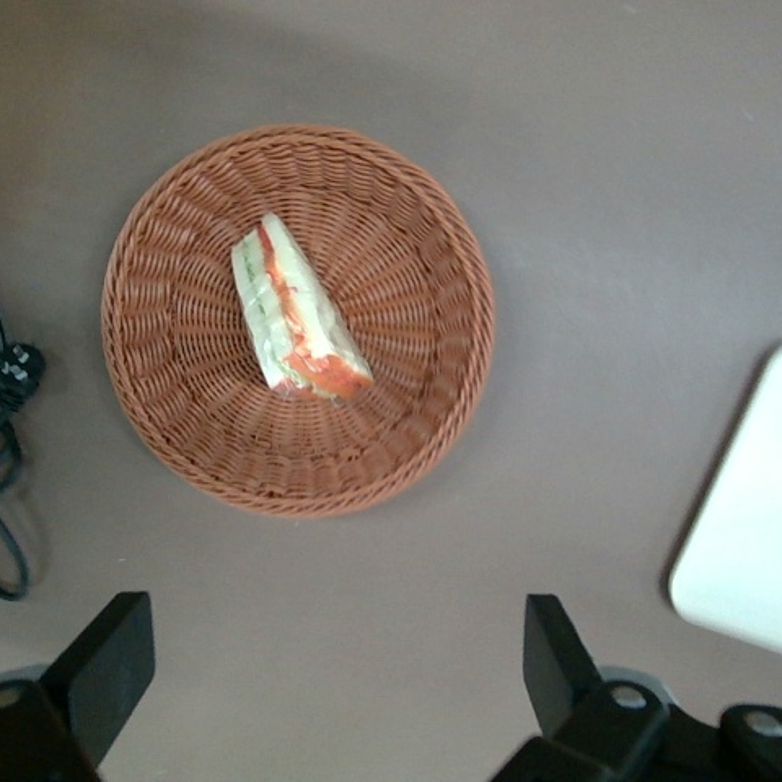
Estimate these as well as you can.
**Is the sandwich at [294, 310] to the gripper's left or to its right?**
Left.

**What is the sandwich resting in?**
A round wicker basket

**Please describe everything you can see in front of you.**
A round, reddish-brown wicker basket sits on a plain grey surface with a wrapped sandwich inside it. A dark cable with a connector is at the left edge, and part of a white object with a rounded corner is at the right. My two black gripper fingers show at the bottom corners.

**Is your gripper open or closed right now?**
Open

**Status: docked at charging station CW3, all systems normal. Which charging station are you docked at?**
CW3

